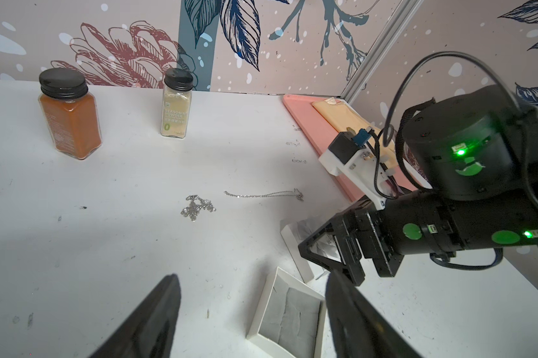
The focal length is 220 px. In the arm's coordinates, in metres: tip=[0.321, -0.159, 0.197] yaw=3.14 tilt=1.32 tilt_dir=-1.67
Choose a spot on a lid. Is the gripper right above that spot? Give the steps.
Lid: pixel (61, 82)
Spot straight below the gripper: (190, 356)
Offset right in the picture ~ -0.202 m
Offset up in the picture ~ 0.203 m
Picture right, in the arm's axes = (cos(yaw), sin(yaw)) = (cos(3.14), sin(3.14)) = (-1.000, 0.002)
Picture up, in the arm's axes = (-sin(yaw), cos(yaw)) = (-0.002, -1.000)
Move = offset right * picture right + offset up * picture up = -0.202 * (-1.000, 0.002) + 0.203 * (-0.002, -1.000) = (0.202, -0.203) m
New position = tip + move = (0.321, -0.159) + (0.202, -0.203) = (0.523, -0.362) m
Length of the move = sqrt(0.202**2 + (-0.203)**2) = 0.286 m
Lined up (within 0.02 m)? 0.286 >= 0.02, so no
